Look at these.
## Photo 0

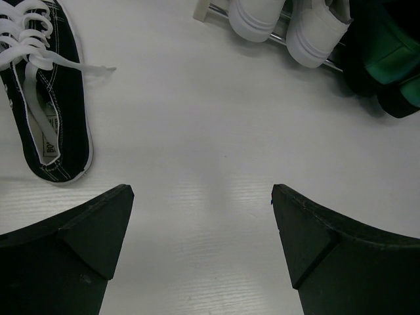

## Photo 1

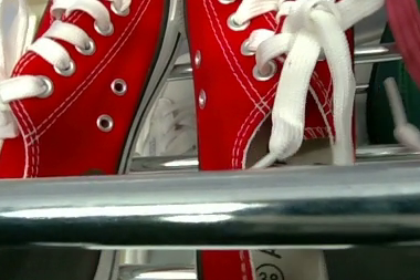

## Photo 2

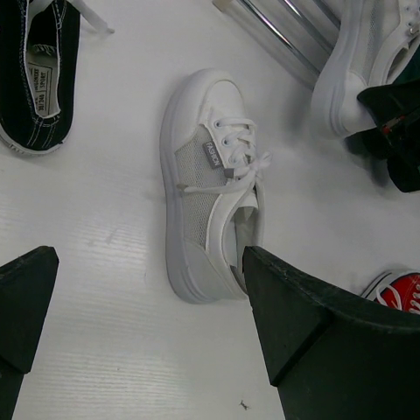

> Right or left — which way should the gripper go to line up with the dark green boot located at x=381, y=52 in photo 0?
Right.
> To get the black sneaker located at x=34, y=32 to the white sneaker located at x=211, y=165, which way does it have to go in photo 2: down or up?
Down.
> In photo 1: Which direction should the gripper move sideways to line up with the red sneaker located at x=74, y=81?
Left.
